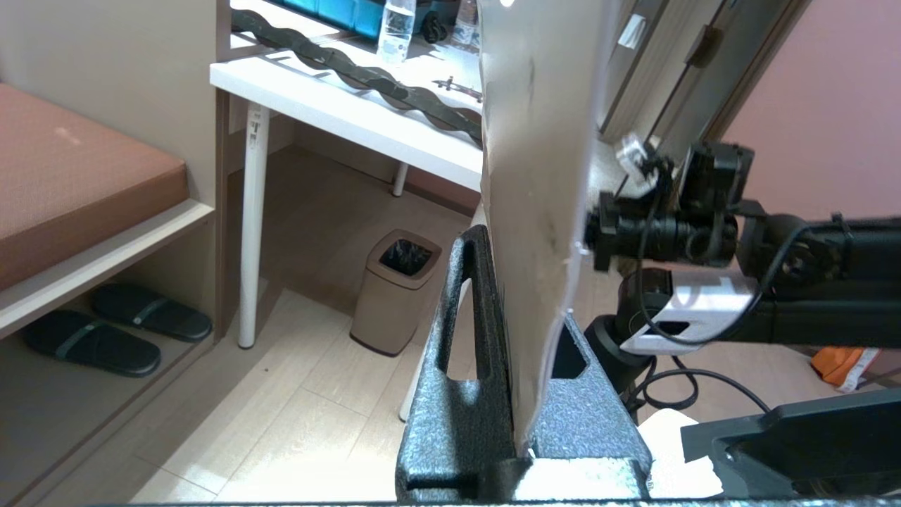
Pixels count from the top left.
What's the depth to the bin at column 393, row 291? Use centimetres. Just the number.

117.8

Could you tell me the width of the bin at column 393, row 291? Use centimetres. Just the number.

16.7

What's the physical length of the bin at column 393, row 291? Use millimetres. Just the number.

354

